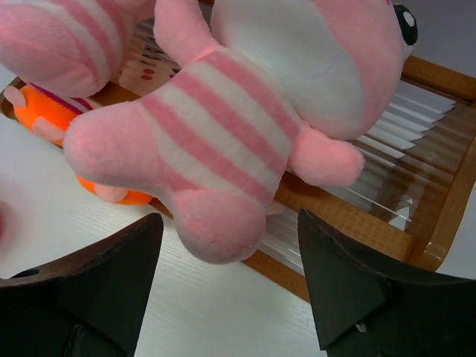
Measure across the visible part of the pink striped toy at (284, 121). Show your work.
True size ≈ 13.0 cm
Edge pixels: (155, 32), (359, 172)
Size in the image = √((359 − 155)² + (172 − 32)²) = 247 px
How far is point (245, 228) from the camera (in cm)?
13.0
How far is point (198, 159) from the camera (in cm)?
13.0
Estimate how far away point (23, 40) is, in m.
0.15
